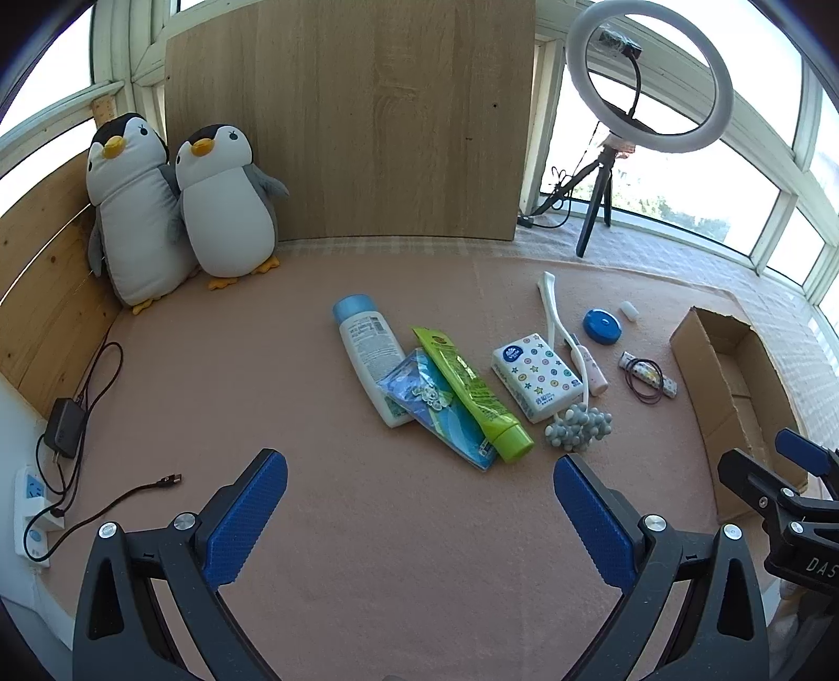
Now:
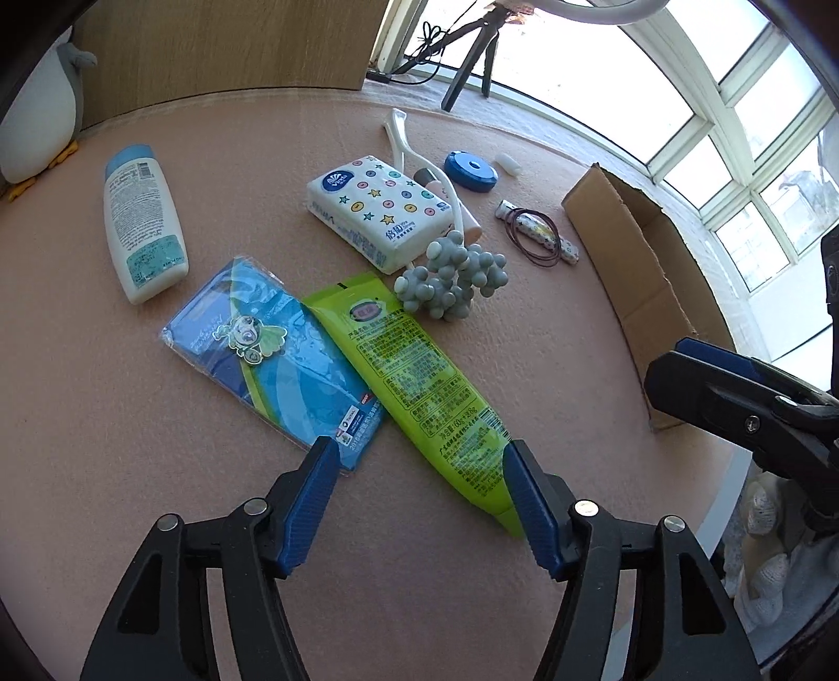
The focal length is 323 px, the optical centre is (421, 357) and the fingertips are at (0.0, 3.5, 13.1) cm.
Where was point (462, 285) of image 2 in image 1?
[584, 434]
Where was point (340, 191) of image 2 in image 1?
[513, 363]
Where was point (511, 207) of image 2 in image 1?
[629, 357]
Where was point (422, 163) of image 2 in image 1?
[566, 335]
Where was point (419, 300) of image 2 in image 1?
[560, 439]
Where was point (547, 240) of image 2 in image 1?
[653, 381]
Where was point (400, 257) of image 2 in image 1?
[543, 414]
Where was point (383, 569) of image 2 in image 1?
[526, 589]
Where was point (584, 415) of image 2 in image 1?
[664, 509]
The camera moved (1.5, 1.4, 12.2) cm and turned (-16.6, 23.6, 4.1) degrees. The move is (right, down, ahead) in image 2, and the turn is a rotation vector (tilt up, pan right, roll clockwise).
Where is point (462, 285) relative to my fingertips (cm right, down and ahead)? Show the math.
Same point in image 1: (584, 434)
Lens distortion: too large to triangulate
Depth by eye ≈ 15.3 cm
Right of the camera = (x - centre x) × depth / focal length = (462 - 421) × 15.3 / 323 = 1.9 cm
Down from the camera = (y - centre y) × depth / focal length = (285 - 357) × 15.3 / 323 = -3.4 cm
From the fingertips = (right, down, depth) - fingertips = (1.9, -3.4, 15.3) - (0.0, 3.5, 13.1) = (1.9, -6.9, 2.2) cm
Is that point where the fingertips would close? no
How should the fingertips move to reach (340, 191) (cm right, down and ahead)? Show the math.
Same point in image 1: (513, 363)
Lens distortion: too large to triangulate
Depth by eye ≈ 15.9 cm
Right of the camera ≈ -4.5 cm
Down from the camera ≈ -9.2 cm
From the fingertips = (right, down, depth) - fingertips = (-4.5, -9.2, 15.9) - (0.0, 3.5, 13.1) = (-4.5, -12.7, 2.8) cm
Is that point where the fingertips would close? no
